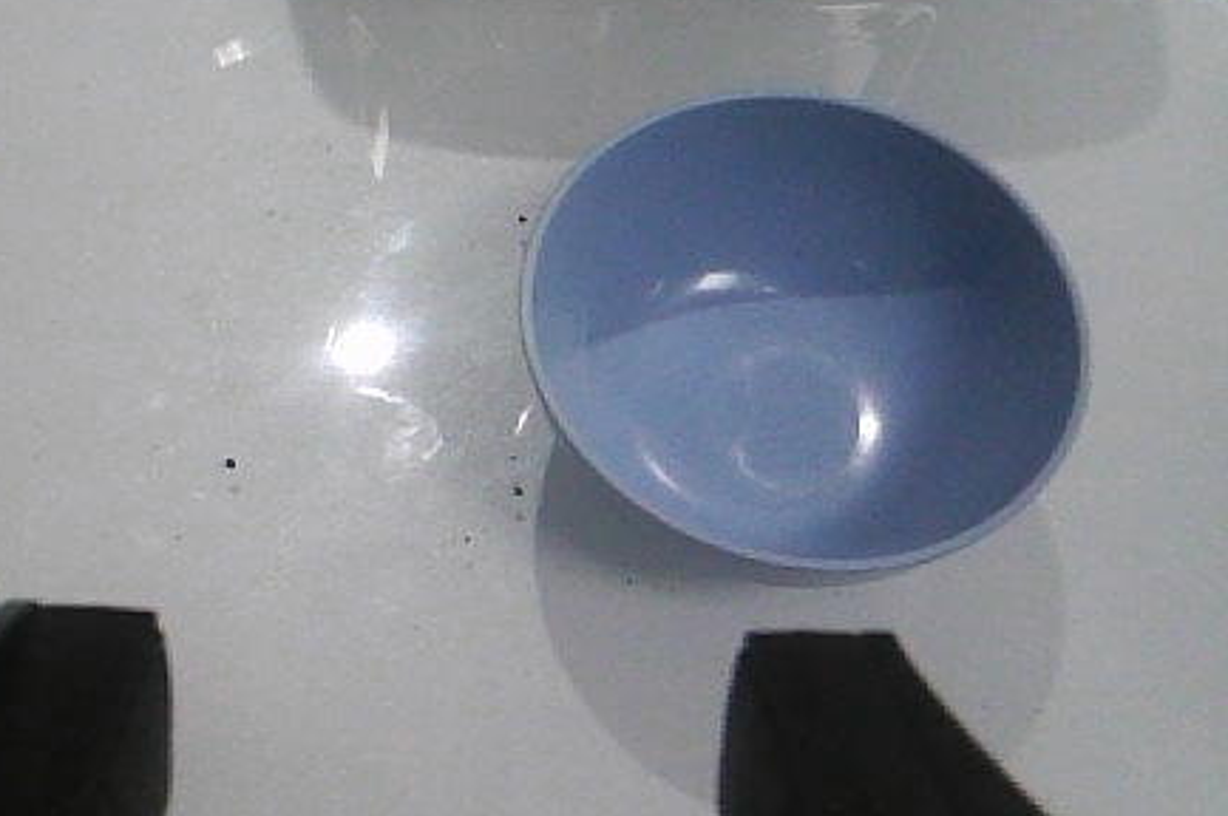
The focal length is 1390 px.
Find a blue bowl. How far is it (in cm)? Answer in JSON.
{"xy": [804, 330], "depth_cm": 39.4}
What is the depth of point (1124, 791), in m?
0.336
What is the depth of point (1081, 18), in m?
0.456
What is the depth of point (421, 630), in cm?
35.4
